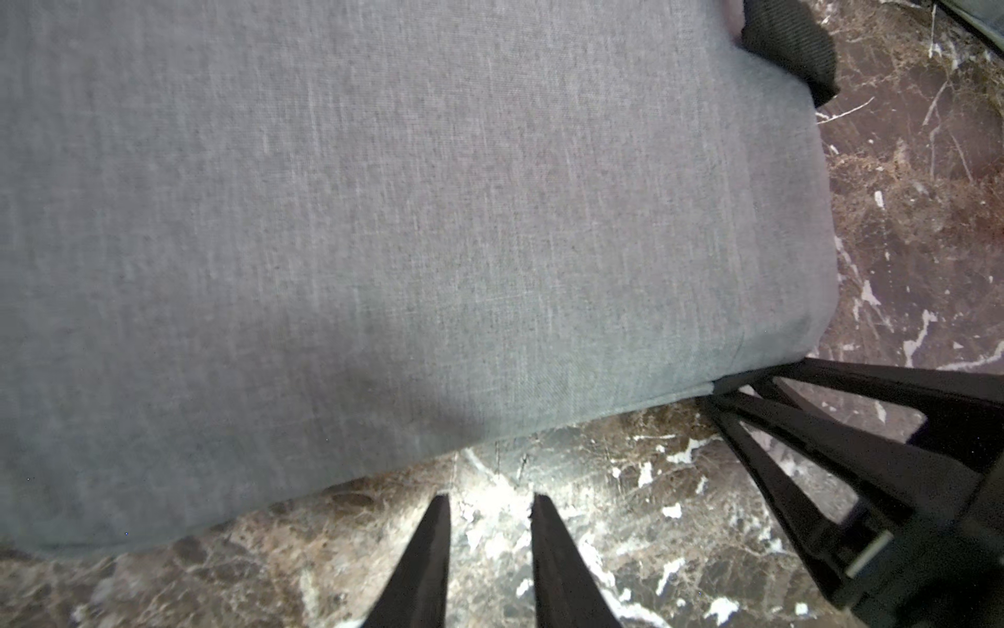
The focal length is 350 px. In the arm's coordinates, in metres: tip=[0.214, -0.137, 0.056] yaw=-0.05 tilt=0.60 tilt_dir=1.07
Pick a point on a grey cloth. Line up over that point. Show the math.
Grey cloth: at (378, 234)
Where the gripper would land: (456, 454)
Gap right in the picture ≈ -0.031 m
Gap up in the picture ≈ 0.071 m
Picture right, in the arm's axes = (cos(yaw), sin(yaw)) = (cos(-0.05), sin(-0.05)) = (0.999, -0.050)
Picture up, in the arm's axes = (-sin(yaw), cos(yaw)) = (0.050, 0.999)
Move = gap right × picture right + gap up × picture up = -0.031 × (0.999, -0.050) + 0.071 × (0.050, 0.999) = (-0.027, 0.072) m
New position = tip + move = (0.214, -0.137) + (-0.027, 0.072) = (0.187, -0.065) m
Distance to move = √((-0.027)² + 0.072²) = 0.077 m
Lined up already (within 0.02 m)? 0.077 ≥ 0.02, so no
